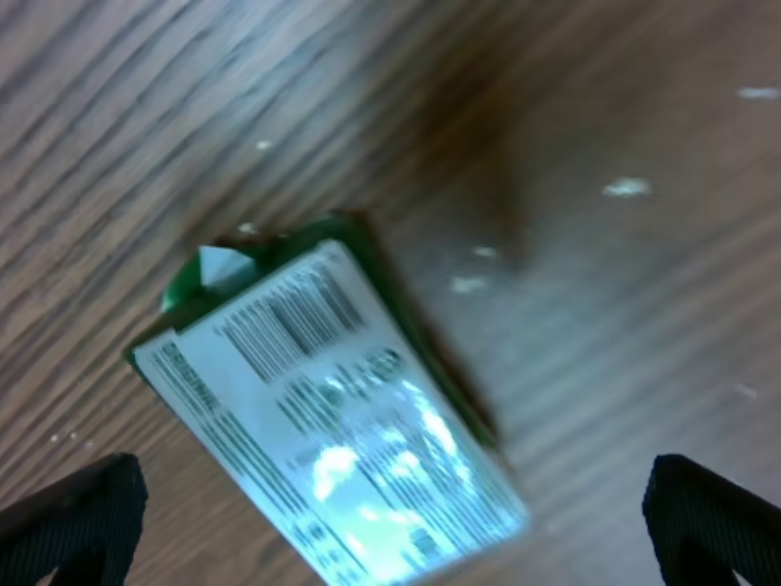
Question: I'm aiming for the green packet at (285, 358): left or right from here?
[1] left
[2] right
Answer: [1] left

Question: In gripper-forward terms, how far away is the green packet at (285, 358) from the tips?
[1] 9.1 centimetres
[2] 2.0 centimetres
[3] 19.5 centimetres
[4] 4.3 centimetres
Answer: [2] 2.0 centimetres

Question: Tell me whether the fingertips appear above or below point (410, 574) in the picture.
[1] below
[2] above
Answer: [2] above

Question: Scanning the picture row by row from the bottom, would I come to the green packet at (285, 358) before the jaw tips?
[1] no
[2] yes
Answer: [1] no

